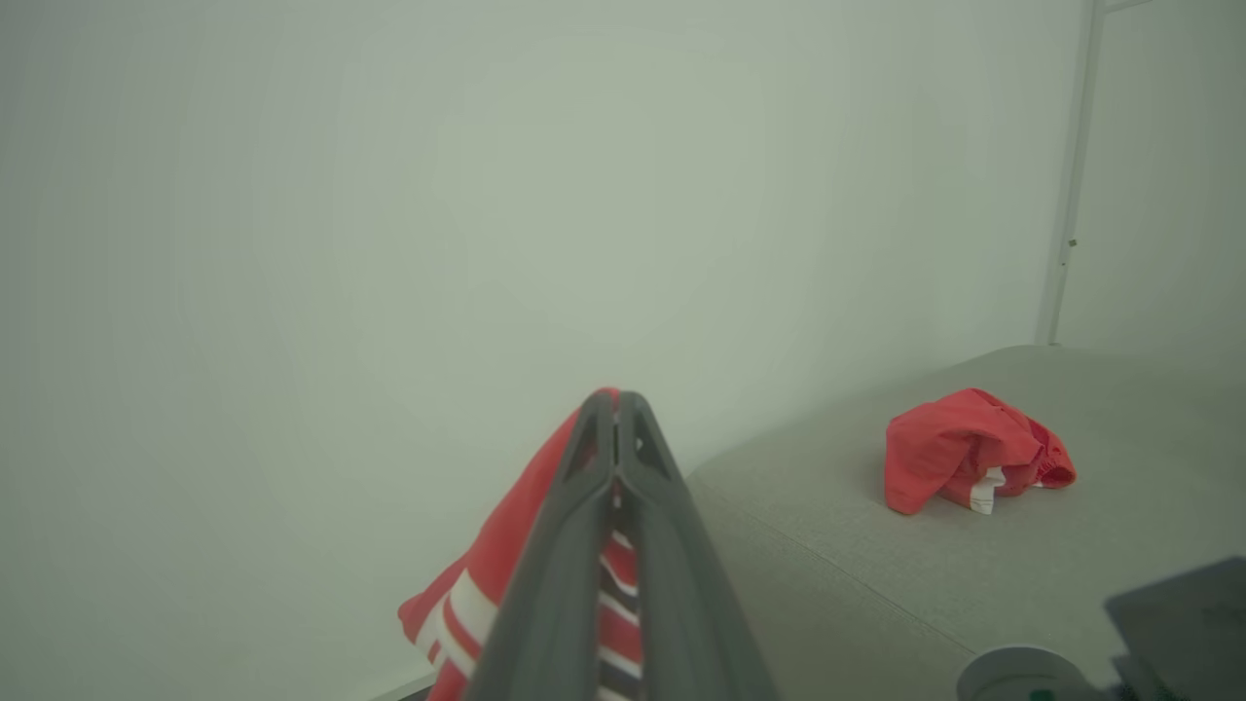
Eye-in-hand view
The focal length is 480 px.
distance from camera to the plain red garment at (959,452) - 48.0 cm.
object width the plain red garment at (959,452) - 12.8 cm.
